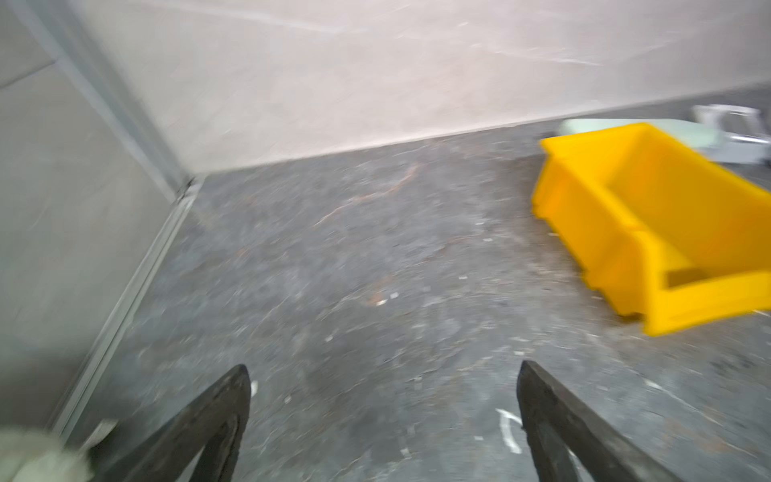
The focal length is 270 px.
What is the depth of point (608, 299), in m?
0.252
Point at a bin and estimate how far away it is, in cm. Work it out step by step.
Position in the image: (662, 225)
Opposite edges: (639, 123), (673, 330)
Size in pixels = sqrt((673 - 639)^2 + (330 - 123)^2) = 210 px
Actual size ≈ 20.7 cm
Distance from the camera = focal length * actual size / size in pixels = 270 * 20.7 / 210 = 26.6 cm
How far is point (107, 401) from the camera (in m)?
0.237
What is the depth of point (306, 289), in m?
0.293
